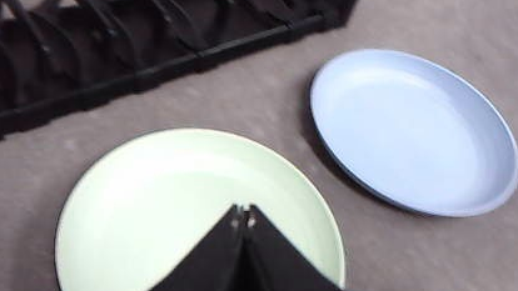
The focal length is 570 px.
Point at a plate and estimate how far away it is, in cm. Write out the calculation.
Position in the image: (411, 130)
Edge pixels: (317, 75), (512, 192)
Size in pixels = √((512 - 317)² + (192 - 75)²) = 227 px
True size ≈ 20.3 cm
Depth = focal length · true size / size in pixels = 570 · 20.3 / 227 = 51.0 cm
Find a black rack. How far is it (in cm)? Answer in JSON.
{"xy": [40, 64], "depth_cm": 43.2}
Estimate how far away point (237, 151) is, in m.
0.467
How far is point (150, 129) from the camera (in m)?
0.487
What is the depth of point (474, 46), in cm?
67.5
